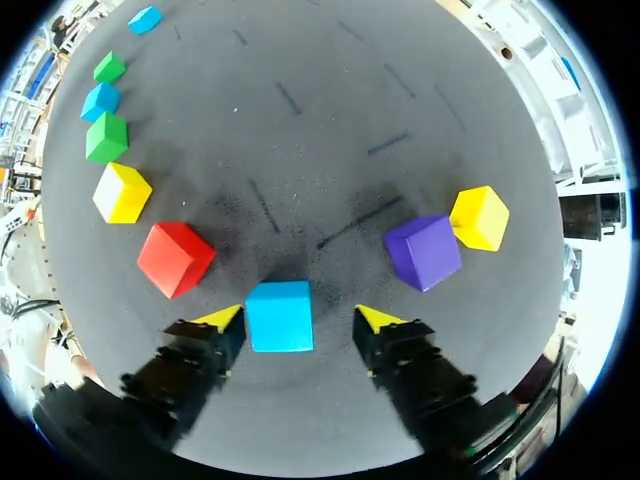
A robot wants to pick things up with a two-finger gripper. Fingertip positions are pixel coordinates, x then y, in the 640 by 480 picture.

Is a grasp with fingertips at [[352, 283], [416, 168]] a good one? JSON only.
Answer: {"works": false, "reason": "slips"}

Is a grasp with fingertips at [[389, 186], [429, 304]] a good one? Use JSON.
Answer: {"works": true}

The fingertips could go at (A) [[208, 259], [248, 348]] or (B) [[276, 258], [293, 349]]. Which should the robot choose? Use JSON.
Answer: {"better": "B", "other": "slips"}

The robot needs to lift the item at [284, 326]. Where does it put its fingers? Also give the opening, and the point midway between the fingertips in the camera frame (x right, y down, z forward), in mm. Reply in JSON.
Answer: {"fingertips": [[240, 308], [331, 304]], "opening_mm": 53, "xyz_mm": [-12, 42, 113]}

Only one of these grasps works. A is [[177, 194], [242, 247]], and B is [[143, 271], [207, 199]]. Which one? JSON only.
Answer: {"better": "B", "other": "slips"}

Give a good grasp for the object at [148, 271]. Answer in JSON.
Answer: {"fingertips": [[178, 208], [190, 301]]}

